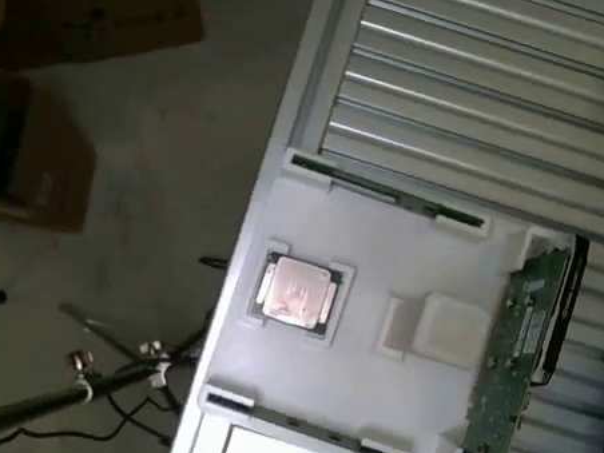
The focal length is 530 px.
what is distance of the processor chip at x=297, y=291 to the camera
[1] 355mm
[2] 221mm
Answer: 1
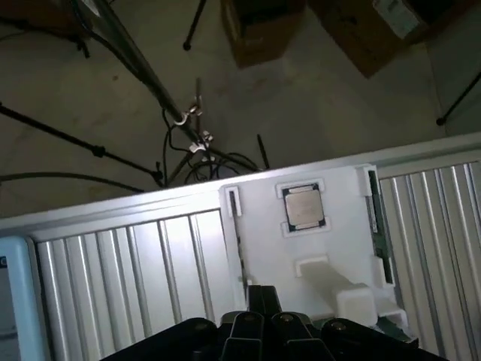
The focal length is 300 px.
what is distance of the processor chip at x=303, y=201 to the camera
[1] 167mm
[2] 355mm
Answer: 2
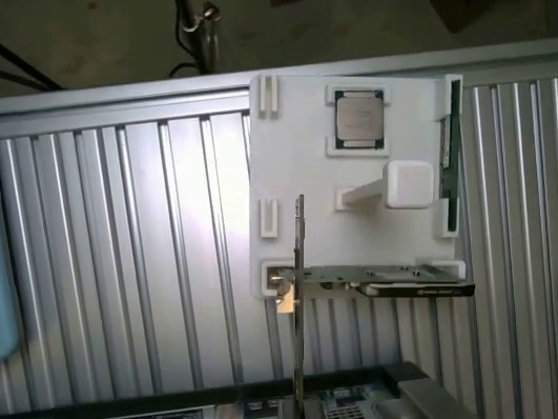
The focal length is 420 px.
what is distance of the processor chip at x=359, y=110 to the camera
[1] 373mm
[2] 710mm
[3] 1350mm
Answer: 1
